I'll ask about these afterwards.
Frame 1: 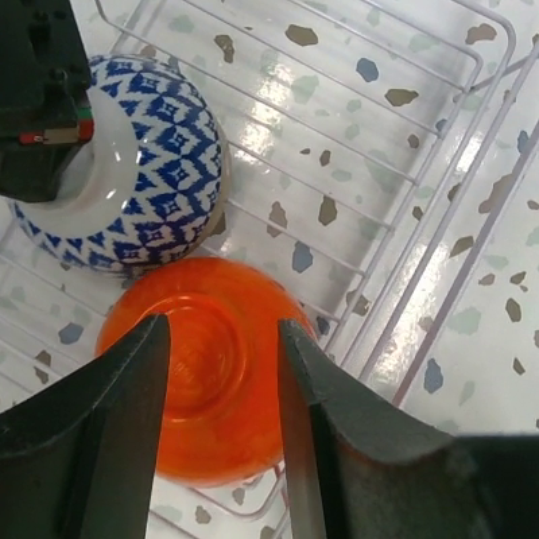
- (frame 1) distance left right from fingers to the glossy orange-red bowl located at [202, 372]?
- Left 11 mm
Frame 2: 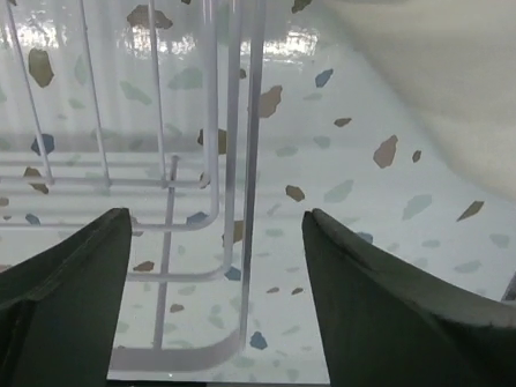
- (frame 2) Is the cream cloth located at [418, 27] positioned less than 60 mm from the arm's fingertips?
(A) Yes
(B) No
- B
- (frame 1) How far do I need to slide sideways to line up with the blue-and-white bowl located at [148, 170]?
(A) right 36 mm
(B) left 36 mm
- B
